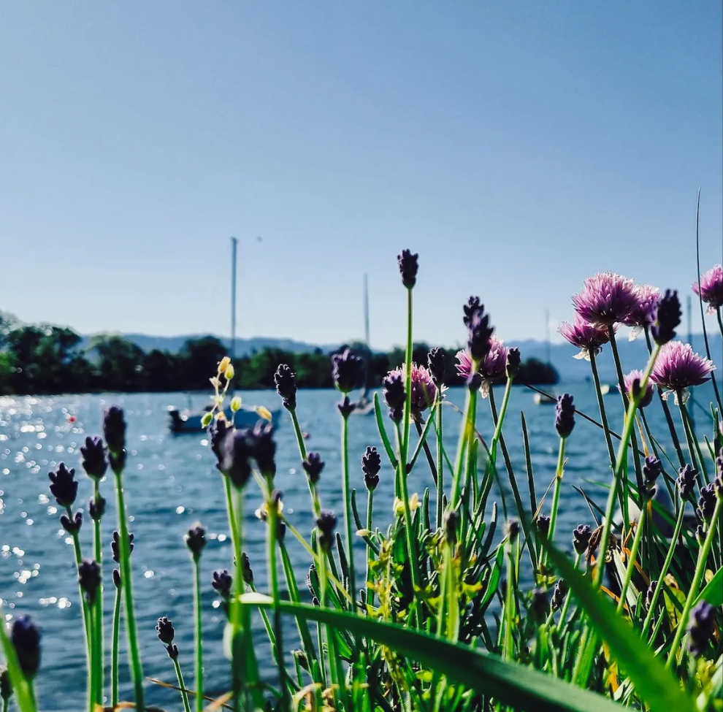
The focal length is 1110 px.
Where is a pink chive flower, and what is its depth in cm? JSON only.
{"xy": [680, 369], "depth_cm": 65.0}
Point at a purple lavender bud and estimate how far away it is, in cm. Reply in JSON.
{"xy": [26, 645], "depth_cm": 40.2}
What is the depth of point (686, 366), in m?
0.648
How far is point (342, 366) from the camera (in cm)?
47.8
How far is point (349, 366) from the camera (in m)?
0.478
